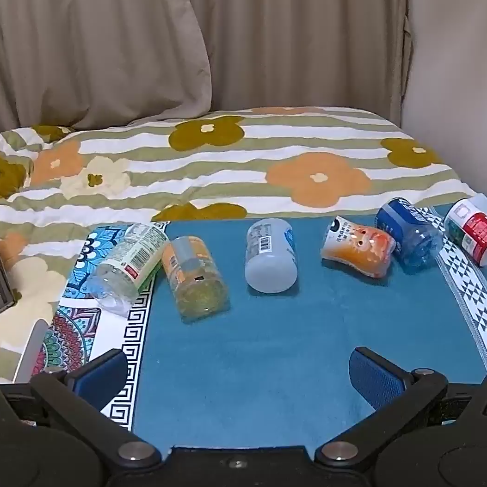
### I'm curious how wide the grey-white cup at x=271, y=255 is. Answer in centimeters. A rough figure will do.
about 6 cm

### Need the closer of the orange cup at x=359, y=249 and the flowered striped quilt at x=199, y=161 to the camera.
the orange cup

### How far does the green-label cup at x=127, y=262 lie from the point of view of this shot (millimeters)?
about 378 mm

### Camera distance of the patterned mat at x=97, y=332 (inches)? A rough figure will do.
about 15 in

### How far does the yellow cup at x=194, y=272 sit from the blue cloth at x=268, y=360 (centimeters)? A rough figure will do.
about 12 cm

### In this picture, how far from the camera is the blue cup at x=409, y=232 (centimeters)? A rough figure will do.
about 40 cm

